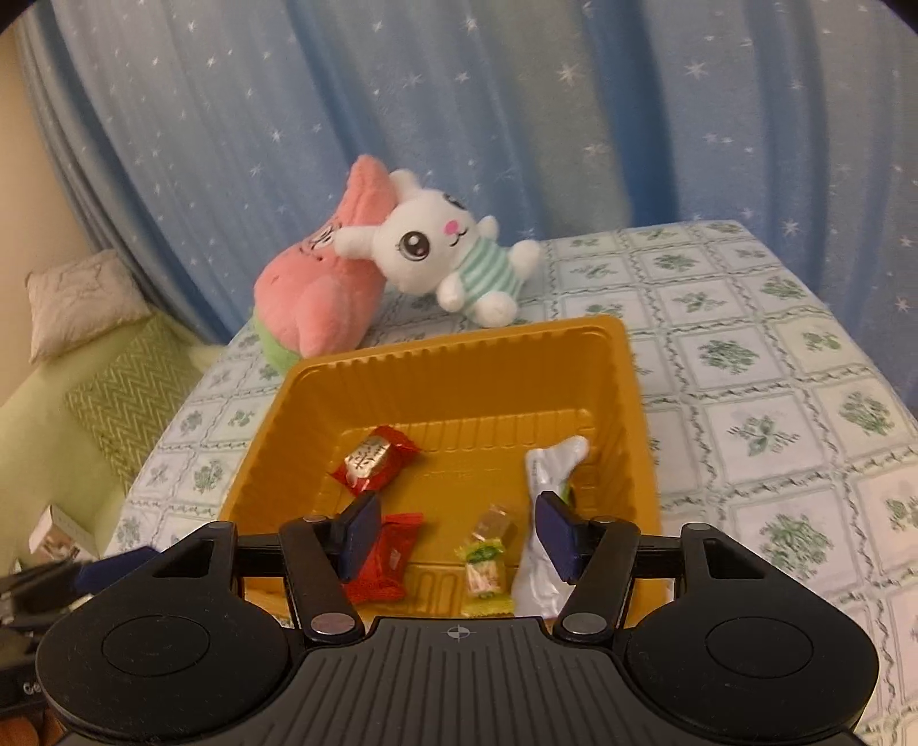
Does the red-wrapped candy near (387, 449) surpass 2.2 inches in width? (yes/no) no
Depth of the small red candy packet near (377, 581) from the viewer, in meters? 0.240
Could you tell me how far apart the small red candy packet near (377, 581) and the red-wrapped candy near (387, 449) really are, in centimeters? 9.9
